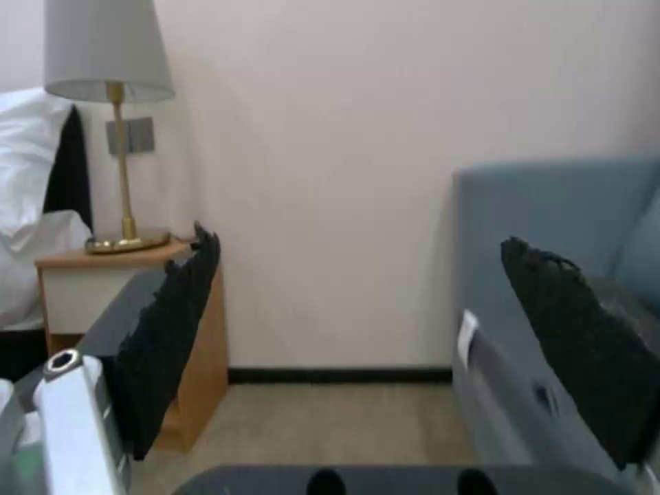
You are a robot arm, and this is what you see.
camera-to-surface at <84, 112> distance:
48 in
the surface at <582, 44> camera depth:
41 in
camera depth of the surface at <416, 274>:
46 in
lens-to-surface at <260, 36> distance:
45 in
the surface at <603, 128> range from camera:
42 in
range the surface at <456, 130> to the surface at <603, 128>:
18 in
